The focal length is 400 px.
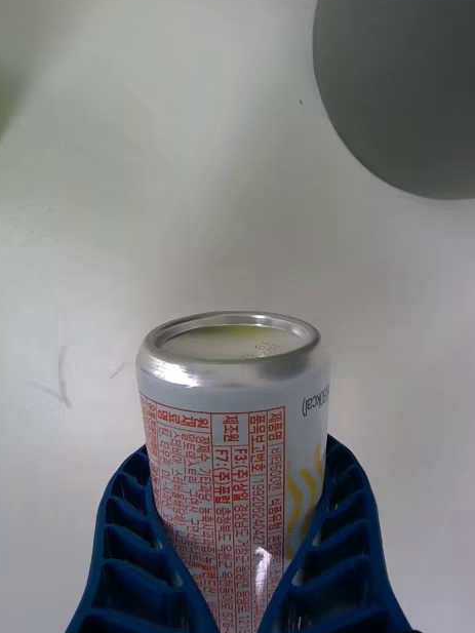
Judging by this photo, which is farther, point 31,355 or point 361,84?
point 31,355

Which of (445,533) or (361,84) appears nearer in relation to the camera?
(361,84)

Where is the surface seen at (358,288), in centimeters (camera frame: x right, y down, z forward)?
(6.6, -1.5, 21.9)

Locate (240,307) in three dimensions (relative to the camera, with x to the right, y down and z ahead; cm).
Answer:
(0.2, -0.5, 21.2)

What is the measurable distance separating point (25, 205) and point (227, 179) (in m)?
0.099

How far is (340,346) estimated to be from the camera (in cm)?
22.2

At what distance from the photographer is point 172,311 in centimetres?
20.7

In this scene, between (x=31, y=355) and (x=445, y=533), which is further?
(x=445, y=533)

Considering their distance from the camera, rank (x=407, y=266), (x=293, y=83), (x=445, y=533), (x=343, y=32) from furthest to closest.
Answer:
(x=445, y=533)
(x=407, y=266)
(x=293, y=83)
(x=343, y=32)

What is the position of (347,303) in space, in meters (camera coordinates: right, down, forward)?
(0.060, -0.007, 0.219)

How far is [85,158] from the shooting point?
0.630 feet

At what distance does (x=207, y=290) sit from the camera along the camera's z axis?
0.683ft

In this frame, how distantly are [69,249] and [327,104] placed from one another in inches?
5.81

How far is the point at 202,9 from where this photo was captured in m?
0.190

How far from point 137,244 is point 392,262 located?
0.446ft

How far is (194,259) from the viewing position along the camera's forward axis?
0.205 m

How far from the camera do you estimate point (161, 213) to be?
0.200 meters

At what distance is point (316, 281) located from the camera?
21.5cm

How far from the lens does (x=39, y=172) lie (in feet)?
0.624

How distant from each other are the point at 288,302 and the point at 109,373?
0.331 feet

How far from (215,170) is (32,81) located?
9.3cm

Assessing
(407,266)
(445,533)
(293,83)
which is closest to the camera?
(293,83)

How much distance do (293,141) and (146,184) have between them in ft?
0.255
